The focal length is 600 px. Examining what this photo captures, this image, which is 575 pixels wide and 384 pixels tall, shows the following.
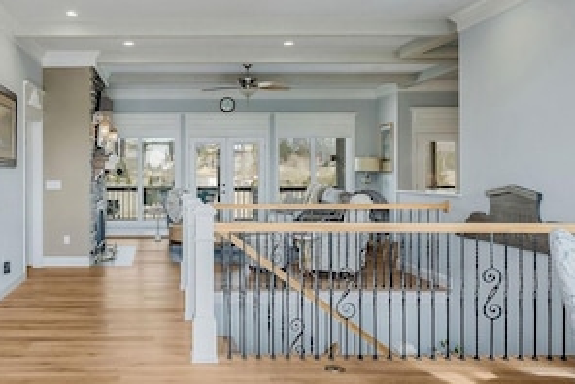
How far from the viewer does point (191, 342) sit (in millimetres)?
4363

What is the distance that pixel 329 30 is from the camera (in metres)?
6.62

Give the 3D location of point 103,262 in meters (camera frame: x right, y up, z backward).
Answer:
(-2.48, -0.96, -7.80)

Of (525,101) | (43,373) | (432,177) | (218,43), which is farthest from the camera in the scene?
(432,177)

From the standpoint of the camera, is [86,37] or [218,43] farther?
[218,43]

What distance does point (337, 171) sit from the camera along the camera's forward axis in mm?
11974

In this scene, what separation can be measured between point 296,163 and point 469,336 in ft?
19.6

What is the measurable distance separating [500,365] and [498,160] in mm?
2347

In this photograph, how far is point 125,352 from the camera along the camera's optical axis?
4065 mm

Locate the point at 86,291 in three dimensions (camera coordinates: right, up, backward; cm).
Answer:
(-209, -104, -597)

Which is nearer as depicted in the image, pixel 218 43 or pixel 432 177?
pixel 218 43

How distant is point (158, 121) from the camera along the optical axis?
1111 centimetres

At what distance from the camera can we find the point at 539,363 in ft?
14.2

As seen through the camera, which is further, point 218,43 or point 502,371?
point 218,43

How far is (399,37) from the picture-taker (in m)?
7.09

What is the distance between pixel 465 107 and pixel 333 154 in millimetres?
5390

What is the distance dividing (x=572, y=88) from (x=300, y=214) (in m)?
4.25

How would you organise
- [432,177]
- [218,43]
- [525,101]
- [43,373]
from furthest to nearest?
[432,177] > [218,43] > [525,101] > [43,373]

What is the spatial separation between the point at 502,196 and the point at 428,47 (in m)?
2.26

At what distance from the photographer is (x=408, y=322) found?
21.0 feet

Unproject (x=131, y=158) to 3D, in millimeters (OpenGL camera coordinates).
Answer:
(-3024, 656, -11157)

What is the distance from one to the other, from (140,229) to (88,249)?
3.65 meters

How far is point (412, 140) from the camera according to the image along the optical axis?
10.9m
